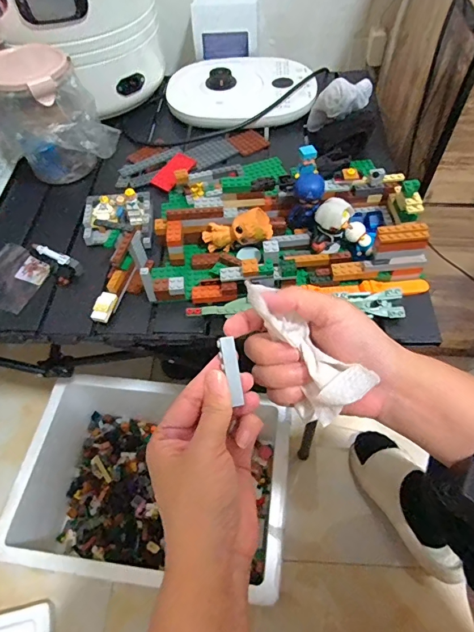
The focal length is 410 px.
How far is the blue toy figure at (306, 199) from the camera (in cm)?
46.2
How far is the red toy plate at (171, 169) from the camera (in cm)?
56.5
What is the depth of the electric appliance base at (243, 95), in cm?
66.3
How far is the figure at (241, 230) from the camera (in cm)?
46.5
